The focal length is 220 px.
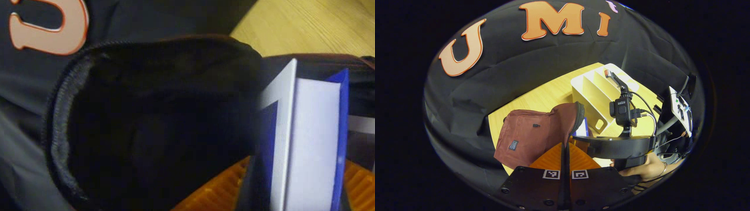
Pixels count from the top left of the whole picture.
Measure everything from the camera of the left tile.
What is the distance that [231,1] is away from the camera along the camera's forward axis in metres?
0.48

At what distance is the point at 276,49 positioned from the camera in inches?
14.56

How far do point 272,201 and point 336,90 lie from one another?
2.91 inches

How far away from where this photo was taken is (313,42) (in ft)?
0.94

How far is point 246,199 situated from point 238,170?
0.03m

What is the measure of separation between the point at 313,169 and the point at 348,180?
0.03 metres

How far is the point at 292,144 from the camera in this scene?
0.09 m

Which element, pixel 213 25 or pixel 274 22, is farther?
pixel 213 25

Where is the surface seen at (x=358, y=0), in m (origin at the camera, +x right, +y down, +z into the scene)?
(0.237, -0.181, 0.206)

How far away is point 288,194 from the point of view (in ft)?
0.27

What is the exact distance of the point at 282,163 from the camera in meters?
0.09

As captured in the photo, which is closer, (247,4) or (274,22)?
(274,22)

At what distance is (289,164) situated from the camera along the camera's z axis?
85mm

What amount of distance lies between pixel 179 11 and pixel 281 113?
0.47m

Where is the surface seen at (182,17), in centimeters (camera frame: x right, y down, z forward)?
(-2.8, -24.3, 50.6)

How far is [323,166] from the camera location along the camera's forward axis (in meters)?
0.08
